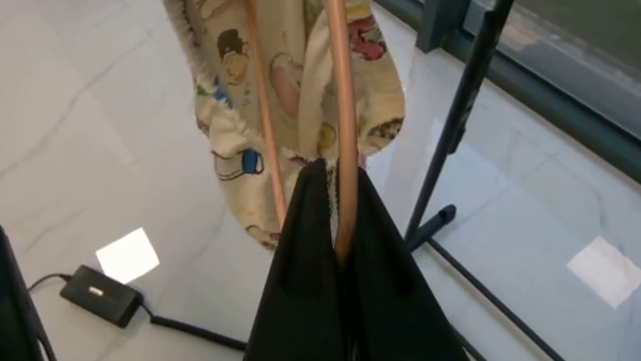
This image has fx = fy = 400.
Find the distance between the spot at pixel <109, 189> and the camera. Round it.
50 in
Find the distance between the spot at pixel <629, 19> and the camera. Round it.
44 in
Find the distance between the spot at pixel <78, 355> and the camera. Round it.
40 in
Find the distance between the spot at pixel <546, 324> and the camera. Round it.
40 in
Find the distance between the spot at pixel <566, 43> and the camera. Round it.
50 in
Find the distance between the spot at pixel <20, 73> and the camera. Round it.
64 in
